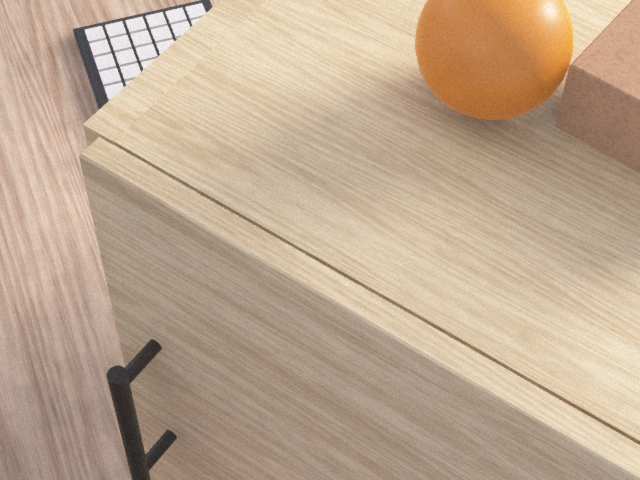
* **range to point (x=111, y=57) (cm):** 108
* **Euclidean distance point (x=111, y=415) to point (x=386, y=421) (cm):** 39
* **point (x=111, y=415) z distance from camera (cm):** 88
